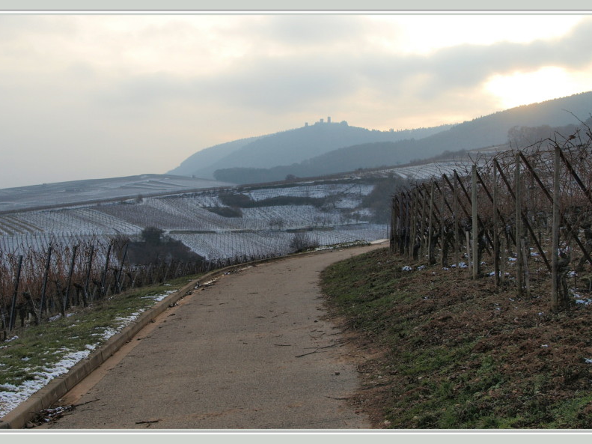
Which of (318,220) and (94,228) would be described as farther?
(318,220)

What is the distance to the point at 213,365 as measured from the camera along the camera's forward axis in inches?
297

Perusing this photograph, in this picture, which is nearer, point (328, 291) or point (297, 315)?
point (297, 315)

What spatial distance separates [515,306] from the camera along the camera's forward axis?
7.63 m

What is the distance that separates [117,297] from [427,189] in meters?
9.17

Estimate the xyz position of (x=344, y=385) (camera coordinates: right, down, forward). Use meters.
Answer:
(0.53, 1.79, 6.26)

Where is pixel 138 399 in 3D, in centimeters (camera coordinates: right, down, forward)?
(-172, 194, 610)

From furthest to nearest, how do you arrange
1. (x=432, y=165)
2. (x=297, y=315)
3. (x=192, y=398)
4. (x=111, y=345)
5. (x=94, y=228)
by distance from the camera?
(x=432, y=165) → (x=94, y=228) → (x=297, y=315) → (x=111, y=345) → (x=192, y=398)

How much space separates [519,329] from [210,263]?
29.5 metres

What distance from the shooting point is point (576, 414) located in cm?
417

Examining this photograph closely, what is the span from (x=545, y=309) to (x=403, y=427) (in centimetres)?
321

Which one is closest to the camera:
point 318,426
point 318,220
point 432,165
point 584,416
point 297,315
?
point 584,416

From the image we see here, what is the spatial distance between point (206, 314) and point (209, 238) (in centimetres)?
3829

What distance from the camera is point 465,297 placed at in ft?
29.4

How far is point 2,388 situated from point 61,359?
1439 mm

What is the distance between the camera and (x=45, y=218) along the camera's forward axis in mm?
53827

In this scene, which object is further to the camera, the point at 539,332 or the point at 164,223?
the point at 164,223

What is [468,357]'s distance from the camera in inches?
242

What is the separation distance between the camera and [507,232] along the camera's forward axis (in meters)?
10.5

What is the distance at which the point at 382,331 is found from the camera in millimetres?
8730

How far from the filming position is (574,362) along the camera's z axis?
5072 millimetres

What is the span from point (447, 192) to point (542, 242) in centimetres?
343

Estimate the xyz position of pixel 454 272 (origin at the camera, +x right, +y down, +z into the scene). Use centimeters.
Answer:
(320, 103, 1163)
